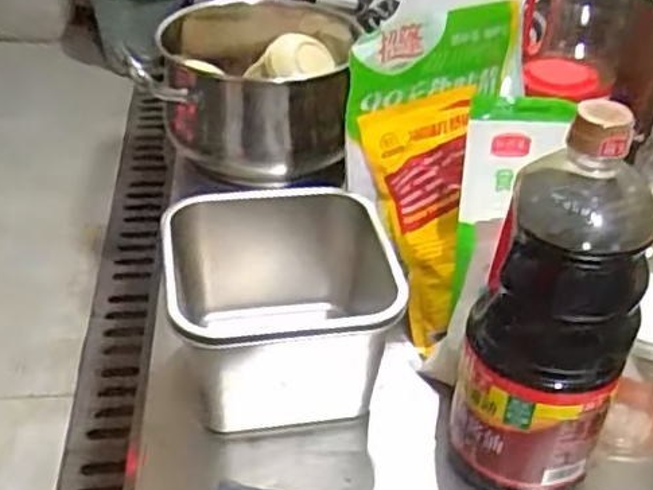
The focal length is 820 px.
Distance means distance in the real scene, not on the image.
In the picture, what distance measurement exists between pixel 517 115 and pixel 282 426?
31.8 cm

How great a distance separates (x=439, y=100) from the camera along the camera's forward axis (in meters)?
0.753

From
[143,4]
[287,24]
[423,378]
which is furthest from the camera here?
[143,4]

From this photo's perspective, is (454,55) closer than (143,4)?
Yes

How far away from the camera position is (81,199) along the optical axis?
202.1 centimetres

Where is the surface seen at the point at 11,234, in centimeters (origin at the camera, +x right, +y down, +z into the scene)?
(-74.0, -2.2, 198.7)

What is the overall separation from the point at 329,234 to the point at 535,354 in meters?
0.272

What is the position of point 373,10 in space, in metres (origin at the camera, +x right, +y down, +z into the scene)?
(0.056, -0.274, 0.976)

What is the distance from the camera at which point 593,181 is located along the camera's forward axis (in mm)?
522

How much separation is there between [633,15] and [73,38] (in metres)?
1.808

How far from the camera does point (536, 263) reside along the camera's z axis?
50.4cm

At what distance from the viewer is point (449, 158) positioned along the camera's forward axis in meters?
0.750

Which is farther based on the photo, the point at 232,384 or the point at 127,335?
the point at 127,335

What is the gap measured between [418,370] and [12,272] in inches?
56.22

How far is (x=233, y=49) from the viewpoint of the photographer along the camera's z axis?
3.342ft

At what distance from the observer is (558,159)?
52.3 centimetres

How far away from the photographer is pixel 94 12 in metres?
2.230

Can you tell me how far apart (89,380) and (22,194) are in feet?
3.997

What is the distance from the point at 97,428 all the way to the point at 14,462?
0.768 metres

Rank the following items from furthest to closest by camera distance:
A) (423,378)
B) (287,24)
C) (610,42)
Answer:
(287,24) → (610,42) → (423,378)

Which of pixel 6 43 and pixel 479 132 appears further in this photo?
pixel 6 43

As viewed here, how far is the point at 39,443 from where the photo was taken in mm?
1597

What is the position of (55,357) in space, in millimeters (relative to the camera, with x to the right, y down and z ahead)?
(-570, 239, 1759)
